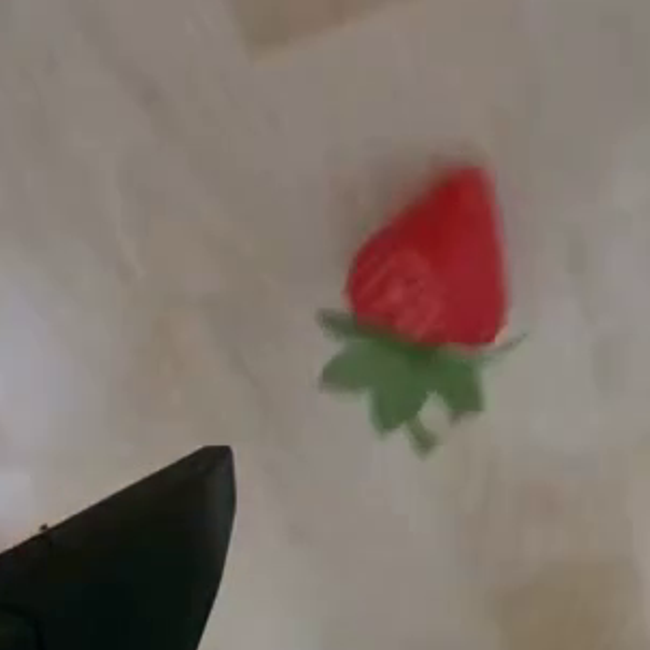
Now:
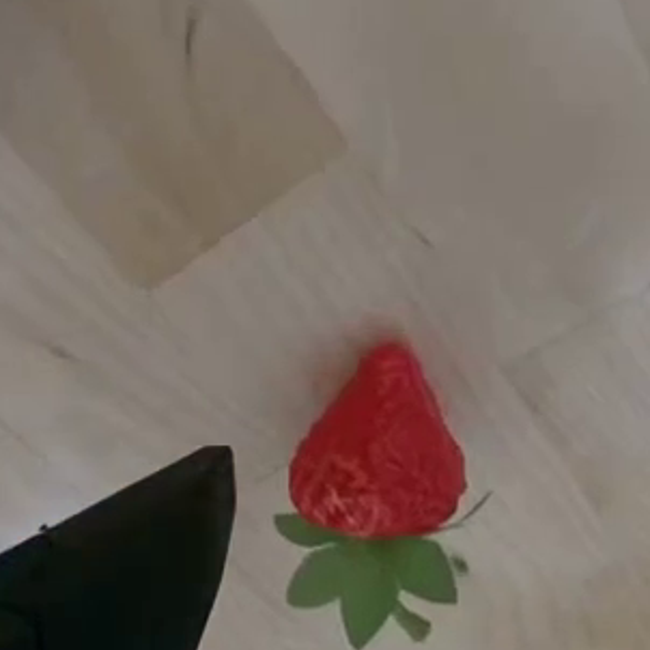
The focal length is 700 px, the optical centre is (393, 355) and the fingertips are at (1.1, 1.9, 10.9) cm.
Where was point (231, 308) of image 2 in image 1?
[333, 94]
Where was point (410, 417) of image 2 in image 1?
[480, 240]
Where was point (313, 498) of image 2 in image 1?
[374, 289]
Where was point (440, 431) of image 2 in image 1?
[500, 261]
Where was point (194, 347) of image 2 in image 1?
[286, 122]
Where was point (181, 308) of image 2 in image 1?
[284, 80]
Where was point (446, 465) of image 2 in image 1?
[499, 293]
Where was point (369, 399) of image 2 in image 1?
[447, 210]
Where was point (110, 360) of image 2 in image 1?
[200, 114]
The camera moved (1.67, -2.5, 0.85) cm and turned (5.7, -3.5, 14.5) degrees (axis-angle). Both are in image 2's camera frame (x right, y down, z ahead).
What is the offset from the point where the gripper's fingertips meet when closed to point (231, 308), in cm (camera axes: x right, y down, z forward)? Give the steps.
Same point in image 1: (333, 94)
Lens distortion: small
Corrected for the turn = (333, 94) rotated by (-5.7, 3.5, -14.5) degrees = (324, 188)
Parallax in y = 188 − 308 = -120 px
Pixels from centre = 188 − 355 = -167 px
Depth = (focal length × move down − pixels from centre × move ahead) / parallax = (700 × (-2.5) − (-167) × 0.85) / (-120) = (-1750 − (-141.95)) / (-120) = -1608.05 / (-120) = 13.4 cm
Right of the camera = (x − centre x) × depth / focal length = (231 − 393) × 13.4 / 700 = -3.1 cm
Down from the camera = (y − centre y) × depth / focal length = (308 − 355) × 13.4 / 700 = -0.9 cm
Offset = (right, down, depth) − fingertips = (-3.1, -0.9, 13.4) − (1.1, 1.9, 10.9) = (-4.2, -2.8, 2.5) cm
Is that point where the fingertips would close? no
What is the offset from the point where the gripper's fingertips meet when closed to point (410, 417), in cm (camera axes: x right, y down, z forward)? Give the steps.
Same point in image 1: (480, 240)
Lens distortion: small
Corrected for the turn = (480, 240) rotated by (-5.7, 3.5, -14.5) degrees = (499, 286)
Parallax in y = 286 − 417 = -131 px
Pixels from centre = 286 − 355 = -69 px
Depth = (focal length × move down − pixels from centre × move ahead) / parallax = (700 × (-2.5) − (-69) × 0.85) / (-131) = (-1750 − (-58.65)) / (-131) = -1691.35 / (-131) = 12.9 cm
Right of the camera = (x − centre x) × depth / focal length = (410 − 393) × 12.9 / 700 = 0.3 cm
Down from the camera = (y − centre y) × depth / focal length = (417 − 355) × 12.9 / 700 = 1.1 cm
Offset = (right, down, depth) − fingertips = (0.3, 1.1, 12.9) − (1.1, 1.9, 10.9) = (-0.8, -0.8, 2.0) cm
Is that point where the fingertips would close? no
